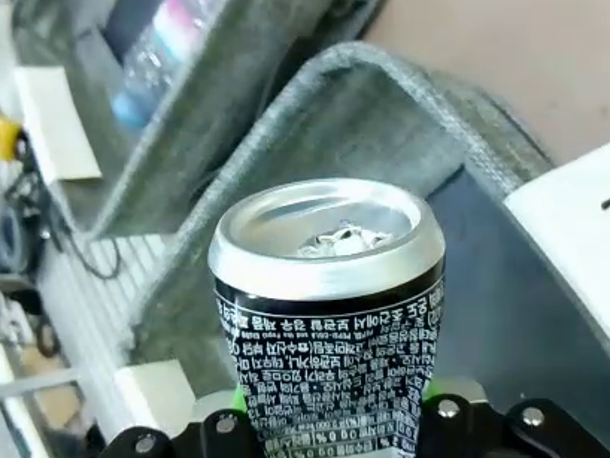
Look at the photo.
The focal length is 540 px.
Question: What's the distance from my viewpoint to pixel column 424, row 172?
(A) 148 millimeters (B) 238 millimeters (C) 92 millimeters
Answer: B

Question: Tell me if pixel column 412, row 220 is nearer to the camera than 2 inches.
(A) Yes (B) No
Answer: B

